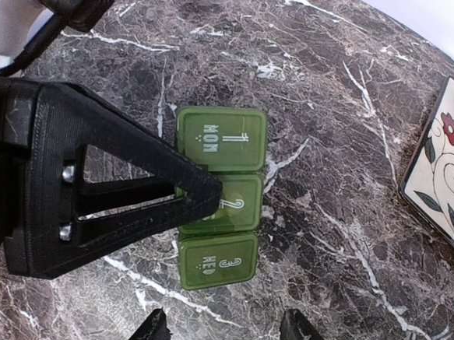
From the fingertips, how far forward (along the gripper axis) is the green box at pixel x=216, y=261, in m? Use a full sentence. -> The approach depth from the fingertips to the green box at pixel x=216, y=261 is about 0.036 meters.
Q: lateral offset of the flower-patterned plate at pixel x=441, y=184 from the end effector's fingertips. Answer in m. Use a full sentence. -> Seen from the wrist camera, the flower-patterned plate at pixel x=441, y=184 is offset from the fingertips by 0.215 meters right.
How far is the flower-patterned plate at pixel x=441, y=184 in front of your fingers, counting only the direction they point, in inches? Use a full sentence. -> Looking down the gripper's axis, the fingertips are behind the flower-patterned plate at pixel x=441, y=184 by 5.0 inches.
